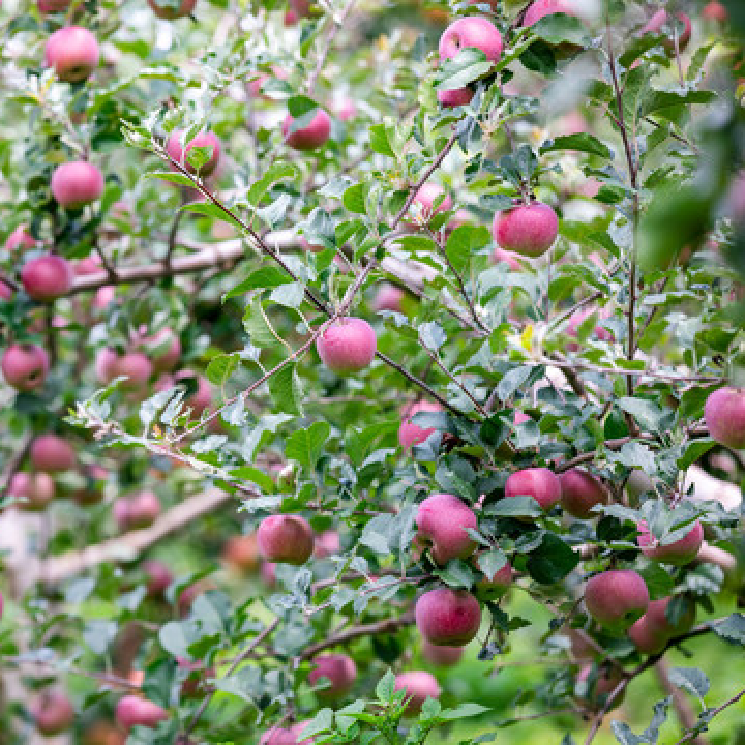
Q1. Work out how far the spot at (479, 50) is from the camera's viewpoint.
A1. about 1.65m

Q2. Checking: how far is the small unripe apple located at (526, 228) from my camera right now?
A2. about 1.72m

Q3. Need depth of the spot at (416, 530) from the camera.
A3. about 1.71m

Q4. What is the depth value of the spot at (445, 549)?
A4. about 1.66m

